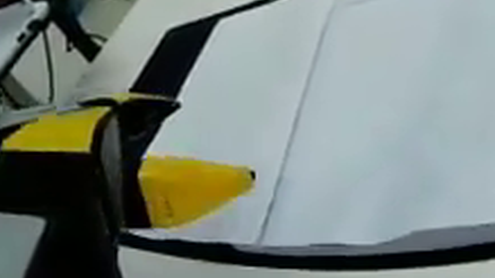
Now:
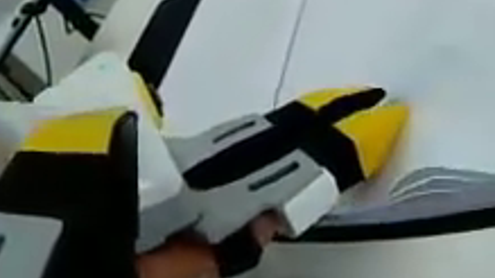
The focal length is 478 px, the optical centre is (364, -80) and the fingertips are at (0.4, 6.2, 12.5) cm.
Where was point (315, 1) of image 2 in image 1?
[330, 44]
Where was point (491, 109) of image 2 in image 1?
out of view
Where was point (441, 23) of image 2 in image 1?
[454, 74]
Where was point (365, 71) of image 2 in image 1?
[377, 114]
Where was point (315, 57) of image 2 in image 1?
[330, 98]
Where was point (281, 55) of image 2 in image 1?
[297, 96]
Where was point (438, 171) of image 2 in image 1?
[443, 209]
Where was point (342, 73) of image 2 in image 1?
[356, 115]
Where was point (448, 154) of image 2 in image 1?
[454, 194]
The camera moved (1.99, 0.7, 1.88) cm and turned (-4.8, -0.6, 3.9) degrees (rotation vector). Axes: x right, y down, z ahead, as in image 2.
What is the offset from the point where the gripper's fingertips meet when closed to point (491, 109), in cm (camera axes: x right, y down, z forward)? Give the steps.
In image 1: out of view, so can't triangulate
Depth by eye ~ 21.6 cm
Right of the camera ~ 6.3 cm
Down from the camera ~ 9.3 cm
From the fingertips = (right, down, depth) - fingertips = (6.3, 9.3, 21.6) - (0.4, 6.2, 12.5) = (5.9, 3.1, 9.1) cm
Between the fingers? no
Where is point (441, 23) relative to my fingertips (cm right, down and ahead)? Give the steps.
In image 1: (454, 74)
Lens distortion: too large to triangulate
Depth by eye ~ 28.4 cm
Right of the camera ~ 4.7 cm
Down from the camera ~ 6.3 cm
From the fingertips = (right, down, depth) - fingertips = (4.7, 6.3, 28.4) - (0.4, 6.2, 12.5) = (4.3, 0.1, 15.9) cm
Between the fingers? no
